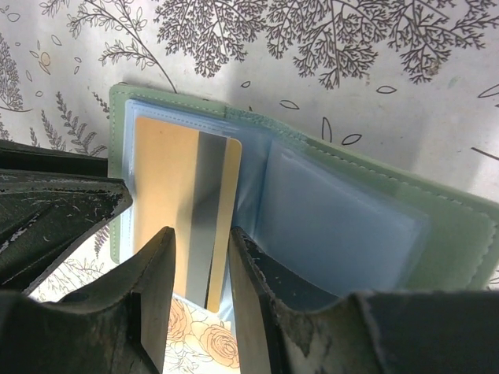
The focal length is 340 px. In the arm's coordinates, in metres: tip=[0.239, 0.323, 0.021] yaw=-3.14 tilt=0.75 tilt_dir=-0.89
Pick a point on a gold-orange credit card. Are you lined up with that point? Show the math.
Gold-orange credit card: pixel (165, 181)
Spot straight below the gripper: (214, 225)
Error right in the picture ≈ -0.021 m
Error up in the picture ≈ 0.020 m
Picture right, in the arm's axes = (cos(yaw), sin(yaw)) = (cos(-3.14), sin(-3.14)) = (-1.000, -0.002)
Picture up, in the arm's axes = (-sin(yaw), cos(yaw)) = (0.002, -1.000)
Move = error right × picture right + error up × picture up = -0.021 × (-1.000, -0.002) + 0.020 × (0.002, -1.000) = (0.021, -0.020) m
Goal = tip + move = (0.239, 0.323) + (0.021, -0.020) = (0.260, 0.303) m
Length of the move = √(0.021² + (-0.020)²) = 0.029 m
Lined up (within 0.02 m)? 0.029 ≥ 0.02, so no
